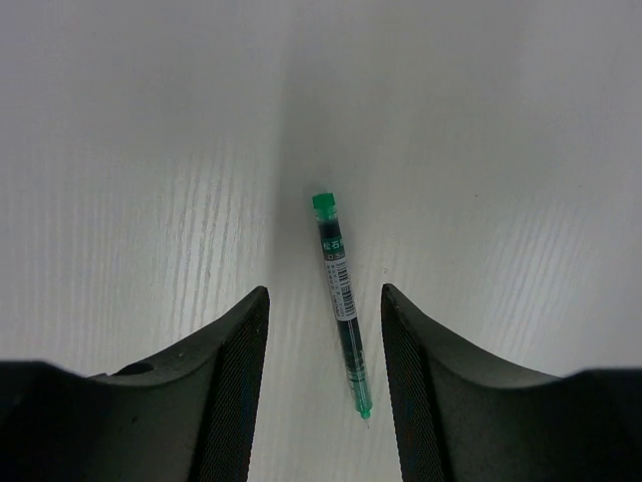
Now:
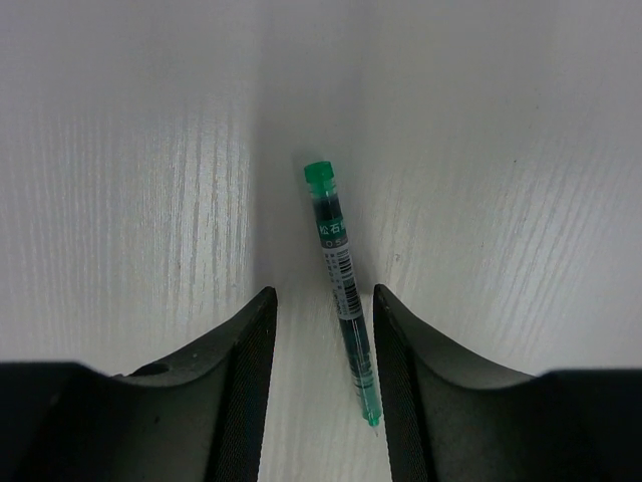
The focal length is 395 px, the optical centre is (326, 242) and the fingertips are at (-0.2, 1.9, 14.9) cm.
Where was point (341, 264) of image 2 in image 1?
[340, 274]
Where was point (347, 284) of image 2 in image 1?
[344, 290]
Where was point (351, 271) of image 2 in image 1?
[348, 280]
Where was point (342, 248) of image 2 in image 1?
[341, 261]
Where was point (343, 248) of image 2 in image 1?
[341, 261]
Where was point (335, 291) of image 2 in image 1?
[334, 296]
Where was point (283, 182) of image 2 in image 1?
[295, 208]
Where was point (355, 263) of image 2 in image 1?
[351, 273]
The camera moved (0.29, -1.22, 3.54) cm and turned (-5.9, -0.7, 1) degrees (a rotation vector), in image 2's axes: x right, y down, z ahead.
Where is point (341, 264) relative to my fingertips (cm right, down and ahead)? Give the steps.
In image 1: (340, 274)
Lens distortion: small
Without the rotation = (340, 274) rotated by (5.9, 0.7, -1) degrees = (345, 233)
Shift in y = 233 - 264 = -31 px
Pixels from centre = 233 - 242 = -9 px
Depth = (focal length × move down - pixels from centre × move ahead) / shift = (395 × (-1.22) - (-9) × 3.54) / (-31) = (-481.9 - (-31.86)) / (-31) = -450.04 / (-31) = 14.5 cm
Right of the camera = (x - centre x) × depth / focal length = (341 - 326) × 14.5 / 395 = 0.6 cm
Down from the camera = (y - centre y) × depth / focal length = (264 - 242) × 14.5 / 395 = 0.8 cm
Offset = (right, down, depth) - fingertips = (0.6, 0.8, 14.5) - (-0.2, 1.9, 14.9) = (0.8, -1.1, -0.4) cm
Between the fingers? maybe
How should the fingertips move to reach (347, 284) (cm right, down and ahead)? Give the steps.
In image 1: (344, 290)
Lens distortion: small
Without the rotation = (344, 290) rotated by (5.9, 0.7, -1) degrees = (349, 249)
Shift in y = 249 - 284 = -35 px
Pixels from centre = 249 - 242 = 7 px
Depth = (focal length × move down - pixels from centre × move ahead) / shift = (395 × (-1.22) - 7 × 3.54) / (-35) = (-481.9 - 24.78) / (-35) = -506.68 / (-35) = 14.5 cm
Right of the camera = (x - centre x) × depth / focal length = (347 - 326) × 14.5 / 395 = 0.8 cm
Down from the camera = (y - centre y) × depth / focal length = (284 - 242) × 14.5 / 395 = 1.5 cm
Offset = (right, down, depth) - fingertips = (0.8, 1.5, 14.5) - (-0.2, 1.9, 14.9) = (1.0, -0.4, -0.4) cm
Between the fingers? yes
